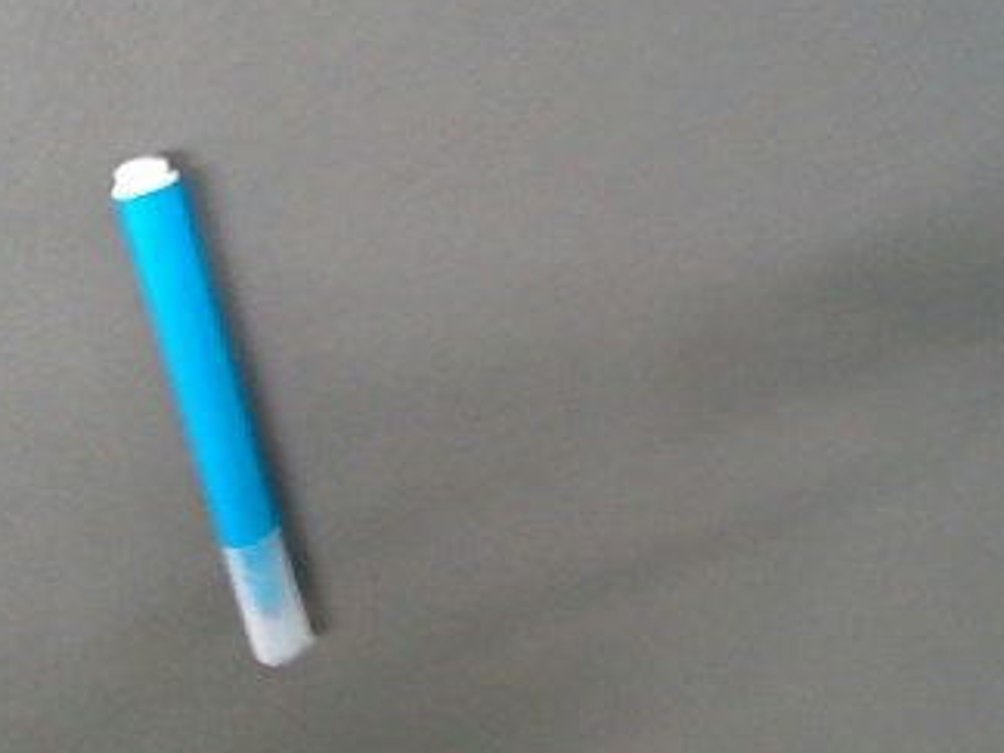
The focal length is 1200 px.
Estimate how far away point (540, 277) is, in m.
0.280
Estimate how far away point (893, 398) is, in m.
0.280
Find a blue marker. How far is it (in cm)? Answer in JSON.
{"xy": [153, 199], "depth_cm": 27.1}
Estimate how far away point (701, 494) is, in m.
0.296
